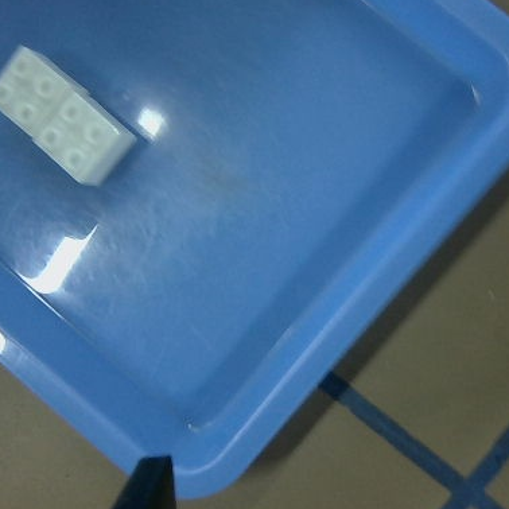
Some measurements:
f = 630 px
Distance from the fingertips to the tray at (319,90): 192 mm.
